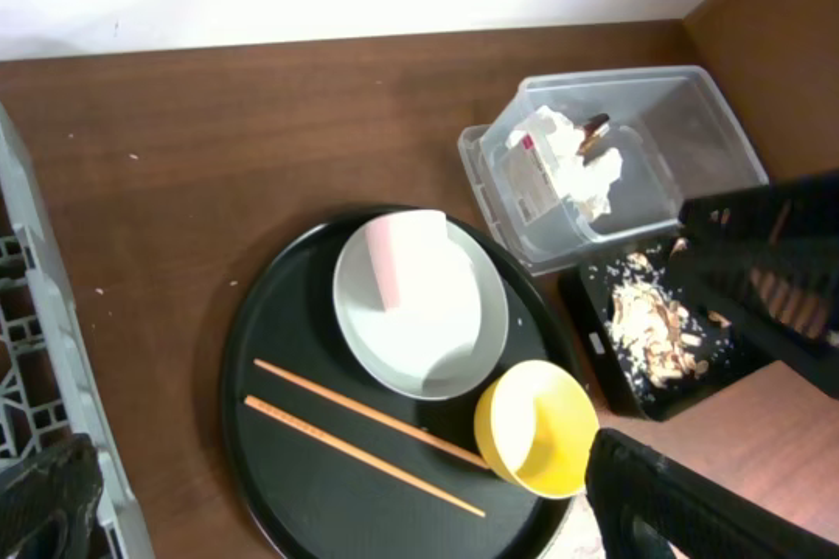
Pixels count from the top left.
Of the right or left border of the picture, which does the round black tray at (292, 311) sit away from? right
Using clock directions with 12 straight ahead, is the round black tray at (292, 311) nearer 3 o'clock or 9 o'clock for someone behind the camera facing the same way? 9 o'clock
